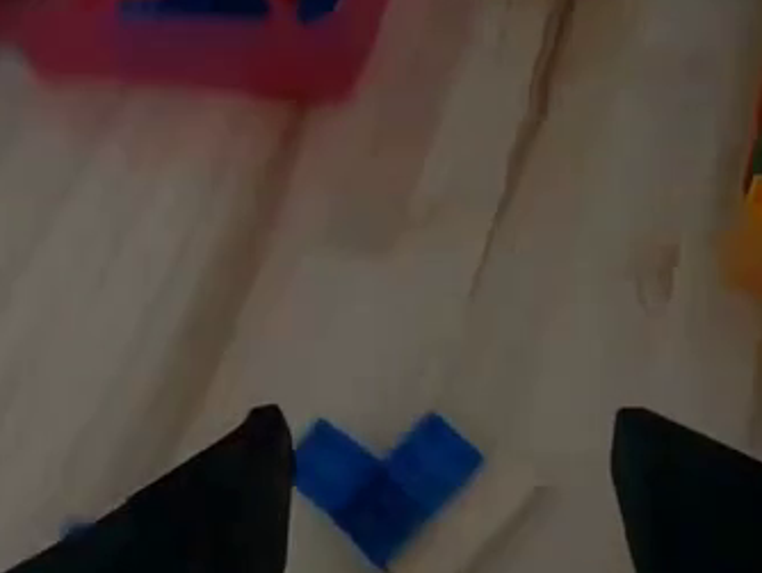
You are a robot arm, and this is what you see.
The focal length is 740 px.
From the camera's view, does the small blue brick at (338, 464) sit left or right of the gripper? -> Left
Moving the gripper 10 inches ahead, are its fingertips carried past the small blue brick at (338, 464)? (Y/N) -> Y
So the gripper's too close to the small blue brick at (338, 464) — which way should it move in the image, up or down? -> Up
